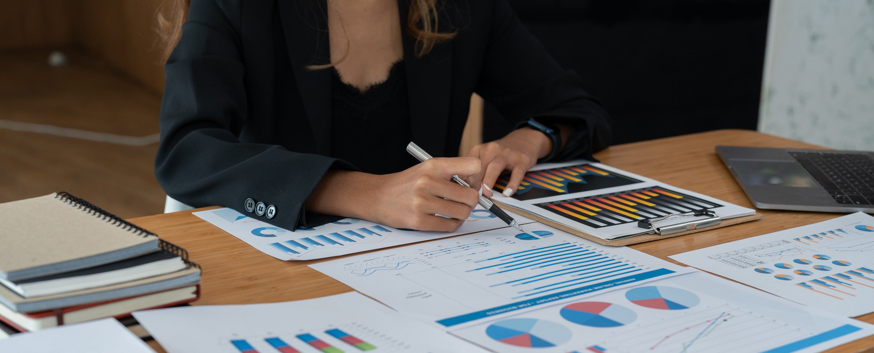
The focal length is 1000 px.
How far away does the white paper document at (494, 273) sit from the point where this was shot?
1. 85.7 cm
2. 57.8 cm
1.

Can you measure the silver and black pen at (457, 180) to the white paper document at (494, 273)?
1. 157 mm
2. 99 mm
1.

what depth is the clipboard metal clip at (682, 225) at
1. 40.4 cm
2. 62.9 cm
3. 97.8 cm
3.

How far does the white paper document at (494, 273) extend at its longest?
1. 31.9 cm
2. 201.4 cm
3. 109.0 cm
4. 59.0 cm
1.

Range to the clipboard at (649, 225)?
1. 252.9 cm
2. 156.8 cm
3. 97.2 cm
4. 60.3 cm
3.

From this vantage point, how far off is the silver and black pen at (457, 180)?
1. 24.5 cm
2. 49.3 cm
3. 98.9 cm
3.

